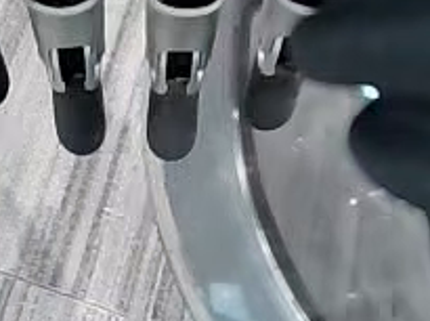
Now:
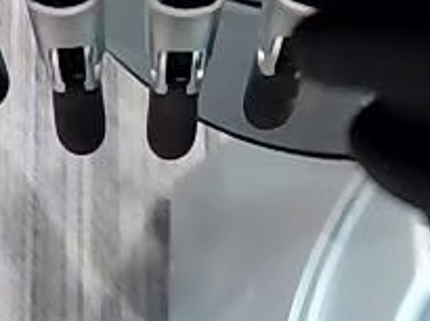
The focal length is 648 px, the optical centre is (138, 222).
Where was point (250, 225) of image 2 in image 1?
out of view
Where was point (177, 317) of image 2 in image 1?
out of view
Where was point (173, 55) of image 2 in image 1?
on the gripper
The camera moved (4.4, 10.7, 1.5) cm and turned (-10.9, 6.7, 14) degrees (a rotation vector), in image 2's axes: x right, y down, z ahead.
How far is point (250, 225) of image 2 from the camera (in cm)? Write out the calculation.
Match in image 1: out of view, so can't triangulate
Depth ≈ 46.5 cm
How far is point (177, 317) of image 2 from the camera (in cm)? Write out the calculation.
Match in image 1: out of view, so can't triangulate
Depth ≈ 54.7 cm
